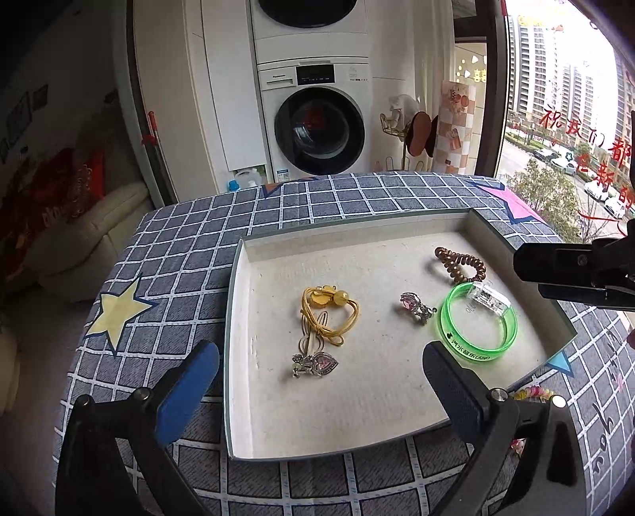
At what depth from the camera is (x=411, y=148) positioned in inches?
42.13

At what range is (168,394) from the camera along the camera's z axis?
2.52 inches

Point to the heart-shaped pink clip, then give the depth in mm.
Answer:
[315, 364], 170 mm

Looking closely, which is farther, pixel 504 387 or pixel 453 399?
pixel 504 387

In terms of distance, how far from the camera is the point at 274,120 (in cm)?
112.6

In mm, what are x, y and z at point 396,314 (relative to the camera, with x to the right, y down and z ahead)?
(66, 37, 204)

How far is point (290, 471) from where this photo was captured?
12.1 centimetres

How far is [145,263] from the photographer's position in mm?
294

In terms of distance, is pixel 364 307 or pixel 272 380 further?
pixel 364 307

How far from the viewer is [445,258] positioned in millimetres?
223

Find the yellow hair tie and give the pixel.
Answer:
[329,310]

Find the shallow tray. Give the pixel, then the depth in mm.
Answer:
(238, 278), 220 mm

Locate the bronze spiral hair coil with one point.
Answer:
(460,264)

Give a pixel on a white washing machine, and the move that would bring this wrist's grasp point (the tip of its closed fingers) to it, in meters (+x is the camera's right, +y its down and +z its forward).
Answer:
[317,118], offset (-0.013, -0.808, 0.938)

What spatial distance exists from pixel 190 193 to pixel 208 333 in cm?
103.4

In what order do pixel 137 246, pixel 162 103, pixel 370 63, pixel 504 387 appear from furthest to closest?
pixel 370 63
pixel 162 103
pixel 137 246
pixel 504 387

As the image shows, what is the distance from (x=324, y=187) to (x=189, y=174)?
869 millimetres

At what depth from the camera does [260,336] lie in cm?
20.0

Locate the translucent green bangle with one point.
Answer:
[478, 324]

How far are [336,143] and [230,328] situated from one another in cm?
119.6

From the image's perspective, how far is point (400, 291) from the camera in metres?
0.221

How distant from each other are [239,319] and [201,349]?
0.101 m

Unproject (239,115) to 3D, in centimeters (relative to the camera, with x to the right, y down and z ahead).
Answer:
(-44.3, -85.3, 108.8)
